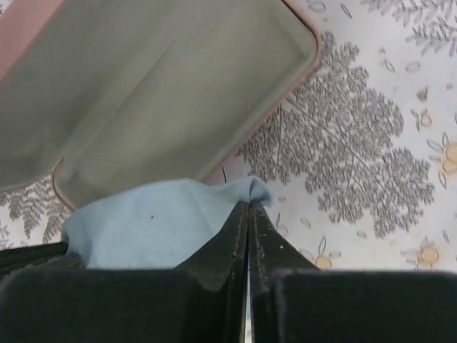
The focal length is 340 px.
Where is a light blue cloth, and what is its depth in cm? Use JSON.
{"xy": [152, 225], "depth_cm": 15.5}
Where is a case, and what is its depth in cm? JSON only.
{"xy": [129, 68], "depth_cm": 19.2}
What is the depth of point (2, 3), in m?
0.192
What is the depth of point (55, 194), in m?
0.209
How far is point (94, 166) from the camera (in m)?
0.204
